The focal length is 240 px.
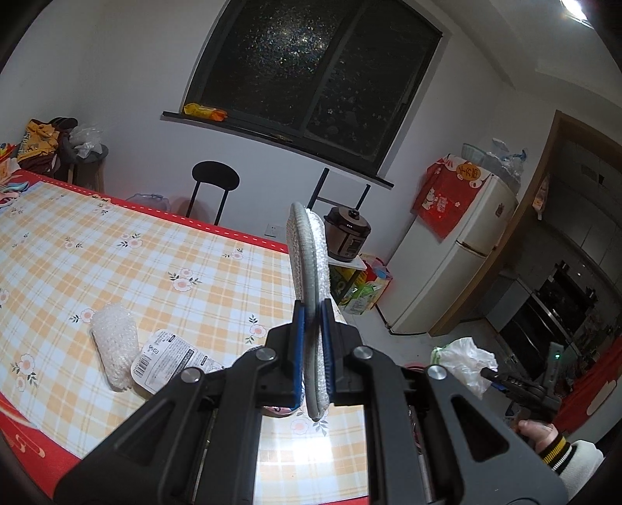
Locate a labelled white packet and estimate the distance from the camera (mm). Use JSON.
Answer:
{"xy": [171, 359], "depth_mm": 253}

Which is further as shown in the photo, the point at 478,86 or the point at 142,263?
the point at 478,86

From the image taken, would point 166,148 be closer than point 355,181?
Yes

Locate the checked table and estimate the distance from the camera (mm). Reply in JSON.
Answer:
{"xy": [136, 264], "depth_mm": 402}

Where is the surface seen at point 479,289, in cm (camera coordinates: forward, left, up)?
(164.8, -143.4, -34.4)

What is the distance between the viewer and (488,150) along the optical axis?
1.241m

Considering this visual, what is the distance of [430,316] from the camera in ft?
5.540

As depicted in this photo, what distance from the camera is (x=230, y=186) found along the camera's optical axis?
3.479 ft

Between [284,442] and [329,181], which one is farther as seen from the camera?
[329,181]

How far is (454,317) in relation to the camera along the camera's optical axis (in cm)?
177.2

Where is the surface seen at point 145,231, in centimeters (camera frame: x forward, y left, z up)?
(49.4, 41.3, 4.5)

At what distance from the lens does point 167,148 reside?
3.601ft

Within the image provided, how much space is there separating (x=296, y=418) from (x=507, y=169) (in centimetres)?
177.1

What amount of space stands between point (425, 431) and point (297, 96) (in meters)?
1.570

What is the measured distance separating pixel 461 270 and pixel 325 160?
47.27 inches

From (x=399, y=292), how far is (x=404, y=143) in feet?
3.616

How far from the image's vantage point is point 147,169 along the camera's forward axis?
111.7 cm

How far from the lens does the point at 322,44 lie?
1077mm

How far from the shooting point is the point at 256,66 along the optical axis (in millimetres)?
1076

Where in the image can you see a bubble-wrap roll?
(115, 352)

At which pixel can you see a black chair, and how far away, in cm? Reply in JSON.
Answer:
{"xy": [215, 175], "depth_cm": 102.8}
